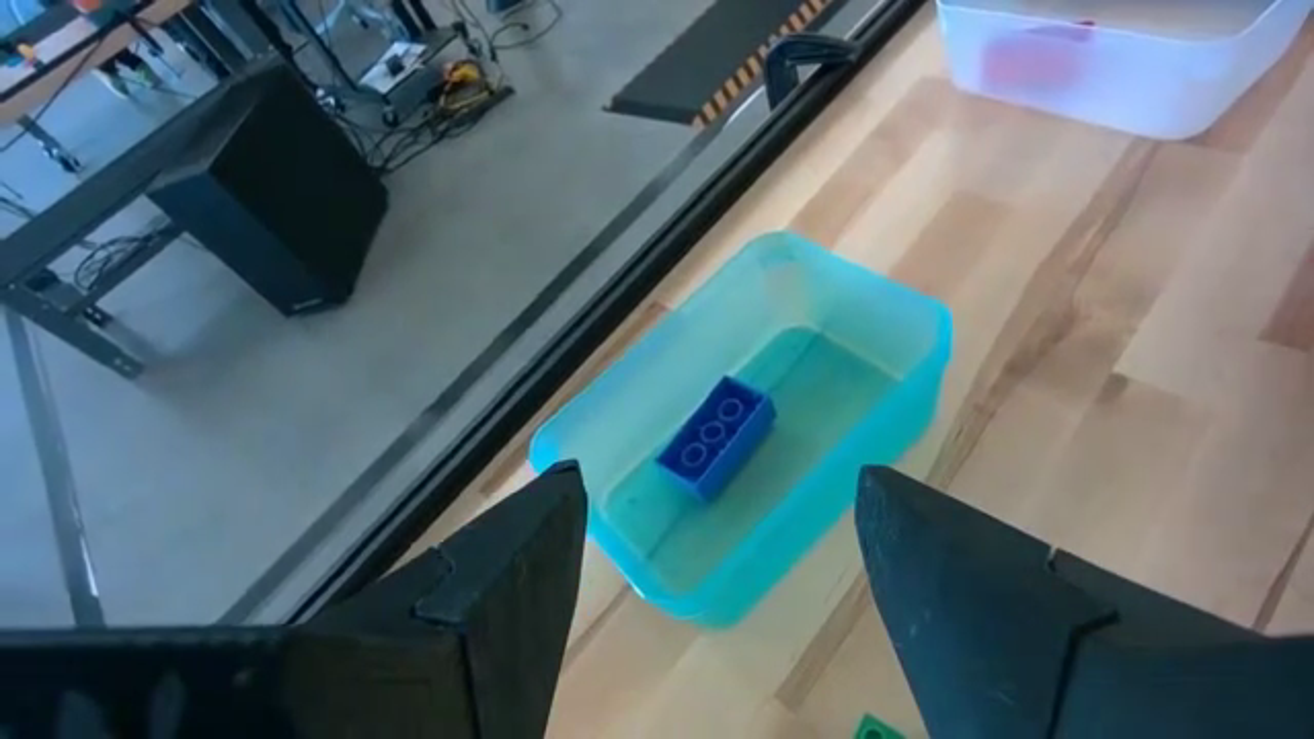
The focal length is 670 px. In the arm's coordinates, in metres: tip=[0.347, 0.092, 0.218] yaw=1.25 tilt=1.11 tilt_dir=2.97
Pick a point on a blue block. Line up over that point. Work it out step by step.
Blue block: at (719, 438)
Spot straight below the gripper: below the picture
Error right in the picture: about -0.034 m
Error up in the picture: about 0.151 m
Picture right, in the arm's axes = (cos(yaw), sin(yaw)) = (cos(1.25), sin(1.25)) = (0.315, 0.949)
Picture up, in the arm's axes = (-sin(yaw), cos(yaw)) = (-0.949, 0.315)
Move = error right * picture right + error up * picture up = -0.034 * (0.315, 0.949) + 0.151 * (-0.949, 0.315) = (-0.154, 0.015) m
New position = tip + move = (0.347, 0.092) + (-0.154, 0.015) = (0.193, 0.107) m
Length of the move = sqrt((-0.154)^2 + 0.015^2) = 0.155 m
Lined up before the move (within 0.02 m)? 0.155 >= 0.02, so no
